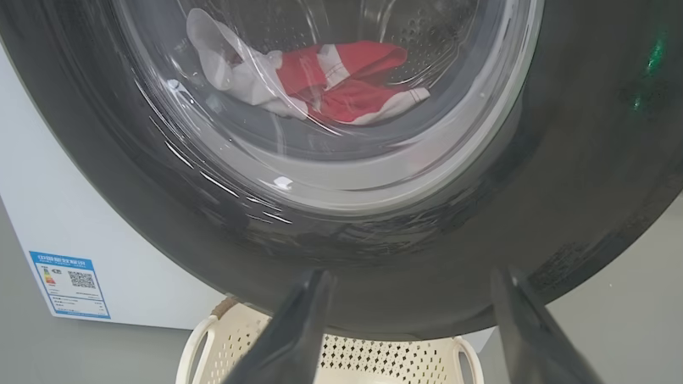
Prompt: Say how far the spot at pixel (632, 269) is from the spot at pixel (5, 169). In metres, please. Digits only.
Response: 1.122

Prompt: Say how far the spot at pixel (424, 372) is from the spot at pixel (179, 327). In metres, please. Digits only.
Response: 0.323

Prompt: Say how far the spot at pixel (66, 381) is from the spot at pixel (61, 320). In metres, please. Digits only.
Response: 0.088

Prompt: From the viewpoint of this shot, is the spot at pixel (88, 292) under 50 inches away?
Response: yes

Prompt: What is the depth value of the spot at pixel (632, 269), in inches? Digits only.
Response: 34.6

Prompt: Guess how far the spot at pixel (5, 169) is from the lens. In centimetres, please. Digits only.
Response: 42.6

